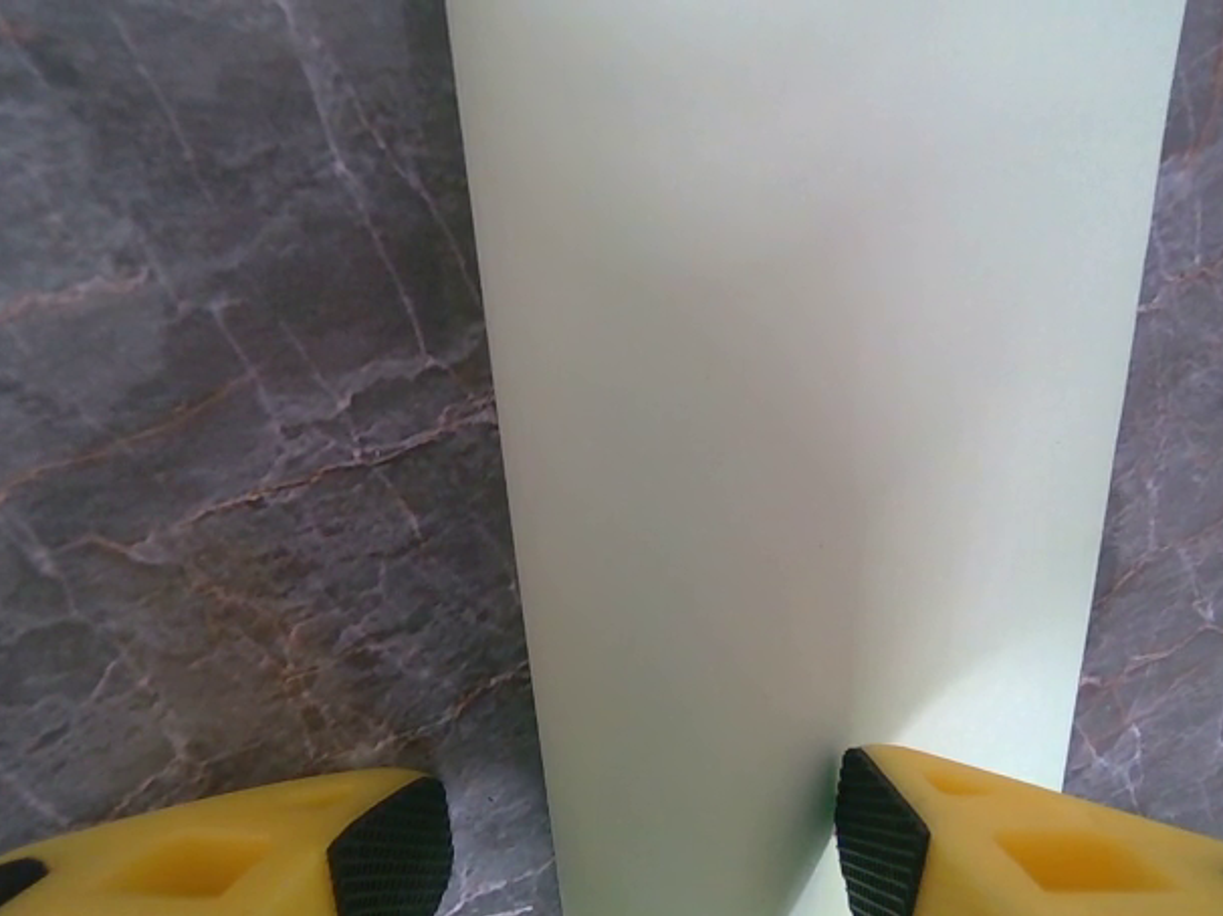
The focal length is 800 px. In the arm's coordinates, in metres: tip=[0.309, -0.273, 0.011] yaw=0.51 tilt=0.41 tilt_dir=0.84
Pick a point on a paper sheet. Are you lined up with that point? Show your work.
Paper sheet: pixel (814, 251)
Where the gripper would land: (624, 773)
Gap right in the picture ~ 0.023 m
Gap up in the picture ~ 0.059 m
Picture right, in the arm's axes = (cos(yaw), sin(yaw)) = (cos(0.51), sin(0.51)) = (0.873, 0.488)
Picture up, in the arm's axes = (-sin(yaw), cos(yaw)) = (-0.488, 0.873)
Move = gap right * picture right + gap up * picture up = 0.023 * (0.873, 0.488) + 0.059 * (-0.488, 0.873) = (-0.009, 0.063) m
New position = tip + move = (0.309, -0.273) + (-0.009, 0.063) = (0.300, -0.210) m
Length of the move = sqrt((-0.009)**2 + 0.063**2) = 0.064 m
Lined up (within 0.02 m)? 0.064 >= 0.02, so no
